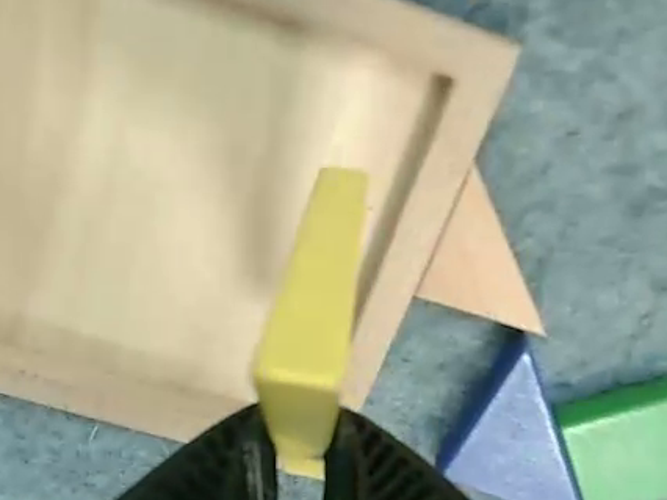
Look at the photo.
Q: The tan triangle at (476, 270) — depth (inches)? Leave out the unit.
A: 6.4
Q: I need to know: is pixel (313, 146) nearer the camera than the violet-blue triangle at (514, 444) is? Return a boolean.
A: True
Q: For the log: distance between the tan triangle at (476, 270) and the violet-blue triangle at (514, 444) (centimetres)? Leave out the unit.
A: 5.4
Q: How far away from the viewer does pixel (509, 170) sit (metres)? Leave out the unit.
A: 0.161
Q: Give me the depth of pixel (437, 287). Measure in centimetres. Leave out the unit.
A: 16.4
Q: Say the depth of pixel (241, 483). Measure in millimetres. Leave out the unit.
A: 102
